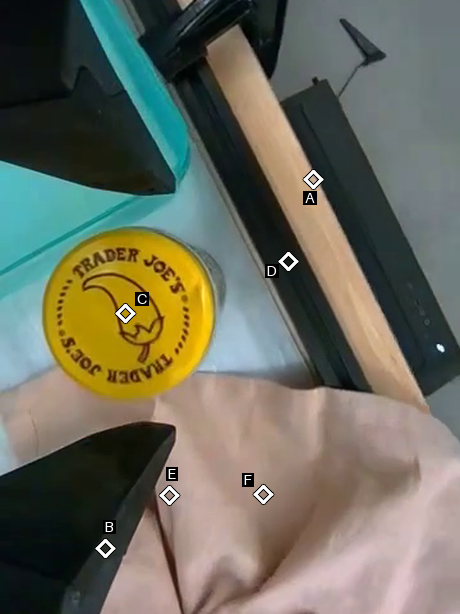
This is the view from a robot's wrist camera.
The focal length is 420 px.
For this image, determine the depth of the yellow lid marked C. approx. 10.9 centimeters
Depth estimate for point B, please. approx. 7.0 centimeters
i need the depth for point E approx. 19.6 centimeters
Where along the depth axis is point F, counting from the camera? approx. 21.5 centimeters
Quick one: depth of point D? approx. 20.9 centimeters
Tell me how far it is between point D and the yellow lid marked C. approx. 11.8 centimeters
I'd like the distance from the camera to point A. approx. 20.6 centimeters
